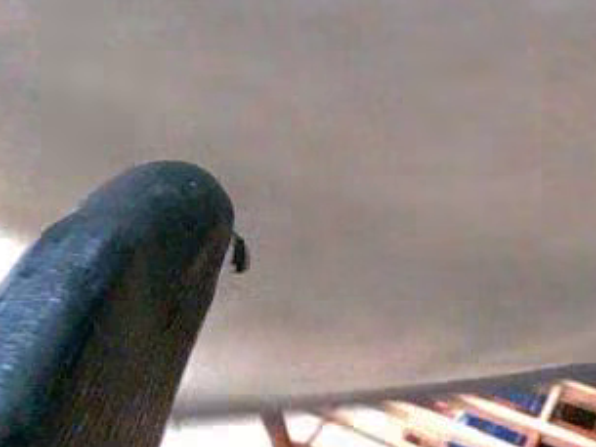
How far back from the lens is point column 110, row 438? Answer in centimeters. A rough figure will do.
Maybe 8 cm.

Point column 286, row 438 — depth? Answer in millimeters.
Approximately 783 mm.

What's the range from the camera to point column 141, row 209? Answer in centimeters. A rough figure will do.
Its depth is about 9 cm.

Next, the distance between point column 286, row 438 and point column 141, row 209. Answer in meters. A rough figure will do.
I'd say 0.73 m.

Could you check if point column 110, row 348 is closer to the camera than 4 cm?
nope

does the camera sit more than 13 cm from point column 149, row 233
nope

